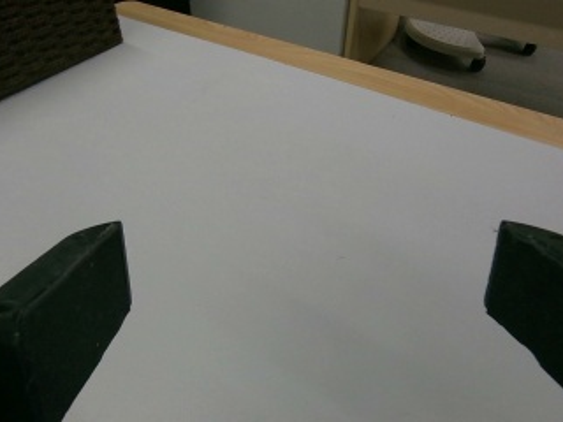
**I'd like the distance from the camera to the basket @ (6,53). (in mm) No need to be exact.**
about 387 millimetres

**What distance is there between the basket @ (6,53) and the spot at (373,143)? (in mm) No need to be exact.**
about 385 millimetres

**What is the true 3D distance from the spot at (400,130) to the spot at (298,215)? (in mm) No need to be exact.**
about 148 millimetres

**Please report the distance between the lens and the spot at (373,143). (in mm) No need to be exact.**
about 353 millimetres

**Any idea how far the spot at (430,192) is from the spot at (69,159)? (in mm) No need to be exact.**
about 311 millimetres

